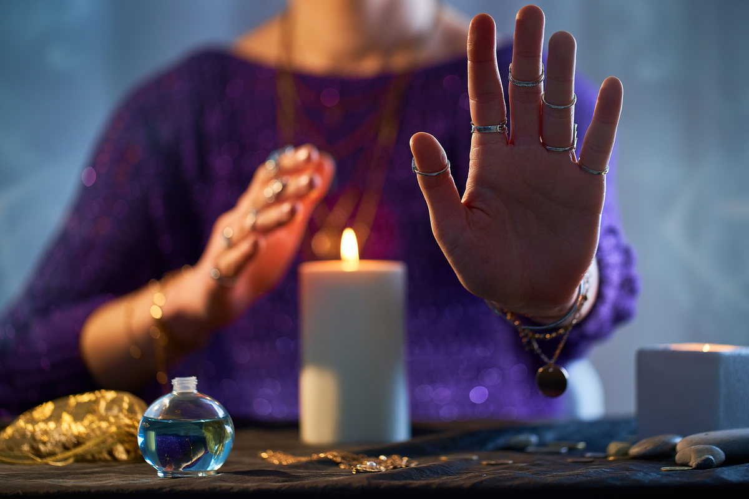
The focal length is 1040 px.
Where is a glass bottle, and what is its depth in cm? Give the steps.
Position in the image: (186, 432)
Edge pixels: (184, 378), (186, 476)
Size in the image = sqrt((186 - 184)^2 + (476 - 378)^2) = 98 px
Real size ≈ 5.5 cm
Depth = focal length * real size / size in the image = 1040 * 5.5 / 98 = 58.4 cm
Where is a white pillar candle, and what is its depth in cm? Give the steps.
Position in the image: (352, 350)
Edge pixels: (351, 232), (354, 441)
Size in the image = sqrt((354 - 351)^2 + (441 - 232)^2) = 209 px
Real size ≈ 14.8 cm
Depth = focal length * real size / size in the image = 1040 * 14.8 / 209 = 73.6 cm
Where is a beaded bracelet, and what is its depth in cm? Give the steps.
Position in the image: (532, 335)
Edge pixels: (540, 392), (585, 274)
Size in the image = sqrt((585 - 540)^2 + (392 - 274)^2) = 126 px
Real size ≈ 8.6 cm
Depth = focal length * real size / size in the image = 1040 * 8.6 / 126 = 71.0 cm
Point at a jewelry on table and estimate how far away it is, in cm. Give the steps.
Position in the image: (343, 461)
Edge pixels: (258, 455), (416, 464)
Size in the image = sqrt((416 - 258)^2 + (464 - 455)^2) = 158 px
Real size ≈ 9.6 cm
Depth = focal length * real size / size in the image = 1040 * 9.6 / 158 = 63.2 cm
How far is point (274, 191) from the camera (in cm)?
82.6
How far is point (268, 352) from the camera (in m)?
1.097
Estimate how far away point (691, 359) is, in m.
0.651
